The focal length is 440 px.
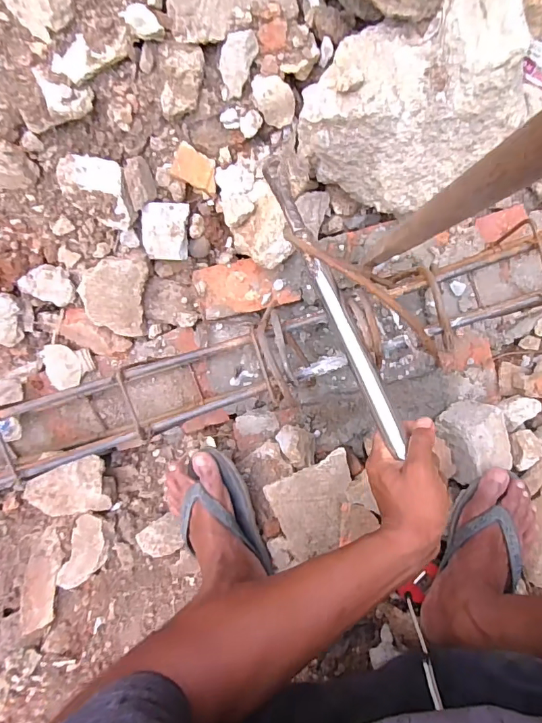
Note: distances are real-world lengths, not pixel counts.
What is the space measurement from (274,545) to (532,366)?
0.467 meters

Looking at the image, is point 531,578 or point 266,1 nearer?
point 266,1

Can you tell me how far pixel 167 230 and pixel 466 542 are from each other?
56.4 cm

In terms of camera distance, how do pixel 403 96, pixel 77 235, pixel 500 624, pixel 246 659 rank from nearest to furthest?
pixel 246 659 → pixel 500 624 → pixel 403 96 → pixel 77 235

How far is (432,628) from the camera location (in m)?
0.522

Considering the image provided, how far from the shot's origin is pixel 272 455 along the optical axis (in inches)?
25.28

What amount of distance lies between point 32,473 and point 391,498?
40.2cm

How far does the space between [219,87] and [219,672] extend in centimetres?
61.0

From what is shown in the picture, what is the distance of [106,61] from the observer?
1.726ft

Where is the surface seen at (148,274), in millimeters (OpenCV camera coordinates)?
(-164, -118, 630)

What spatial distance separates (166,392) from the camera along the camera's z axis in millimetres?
697

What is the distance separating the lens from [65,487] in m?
0.691

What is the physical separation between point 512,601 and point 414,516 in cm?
21.0

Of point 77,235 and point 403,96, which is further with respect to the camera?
point 77,235

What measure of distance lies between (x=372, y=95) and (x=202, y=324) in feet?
1.221

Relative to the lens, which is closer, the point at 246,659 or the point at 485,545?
the point at 246,659

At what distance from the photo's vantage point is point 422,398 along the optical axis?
626 millimetres

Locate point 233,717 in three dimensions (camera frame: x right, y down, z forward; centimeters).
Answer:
(-2.4, 24.5, 30.1)

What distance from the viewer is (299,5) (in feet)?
1.712

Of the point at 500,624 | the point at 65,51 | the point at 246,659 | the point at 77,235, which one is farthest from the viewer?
the point at 77,235

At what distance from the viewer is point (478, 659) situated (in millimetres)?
387

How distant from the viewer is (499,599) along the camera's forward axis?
471mm

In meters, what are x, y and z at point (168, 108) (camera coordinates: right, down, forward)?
(-0.120, -0.305, 0.557)
